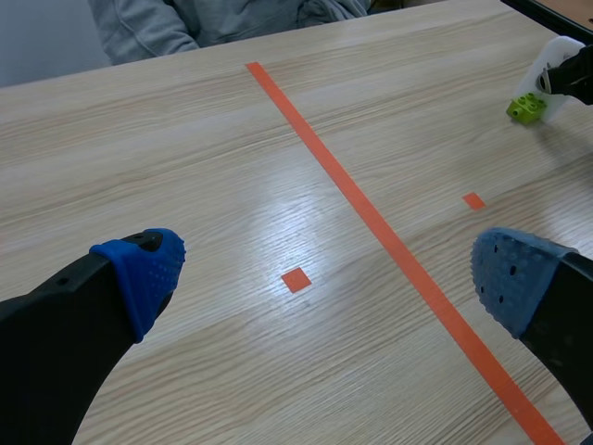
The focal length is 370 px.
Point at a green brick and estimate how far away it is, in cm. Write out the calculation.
Location: (525, 108)
Edges: (518, 121), (535, 96)
Apparent size = √((535 - 518)² + (121 - 96)²) = 30 px
True size ≈ 3.5 cm
Distance from the camera = focal length · true size / apparent size = 370 · 3.5 / 30 = 43.2 cm
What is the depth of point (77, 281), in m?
0.075
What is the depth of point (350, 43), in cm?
53.3
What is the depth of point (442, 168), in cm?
40.5
